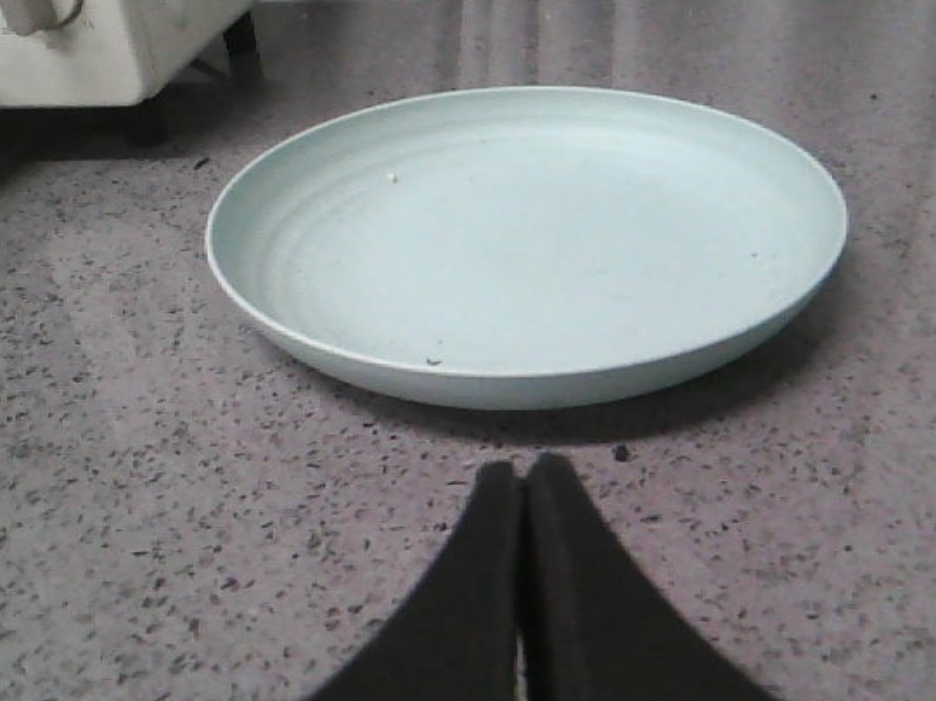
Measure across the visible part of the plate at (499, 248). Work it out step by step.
Actual span: about 18.2 cm
Opposite edges: (206, 247), (841, 247)
Span in the image = 841 - 206 = 635 px
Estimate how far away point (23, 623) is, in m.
0.172
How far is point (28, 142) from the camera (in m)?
0.391
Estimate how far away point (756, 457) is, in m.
0.206
